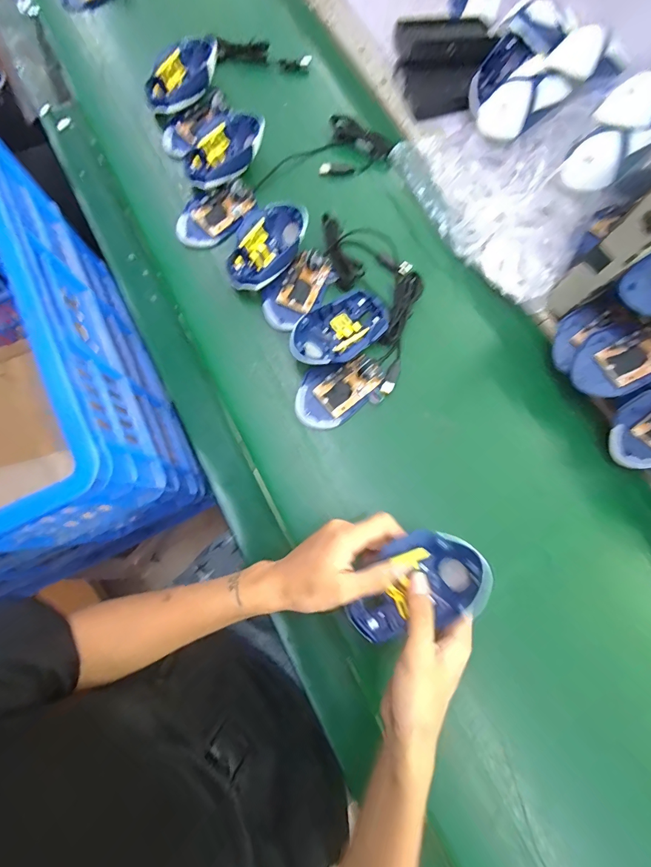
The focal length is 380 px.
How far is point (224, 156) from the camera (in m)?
0.486
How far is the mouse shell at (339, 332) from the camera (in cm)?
45.5
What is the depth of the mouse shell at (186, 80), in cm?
53.5
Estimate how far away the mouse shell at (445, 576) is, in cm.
33.4
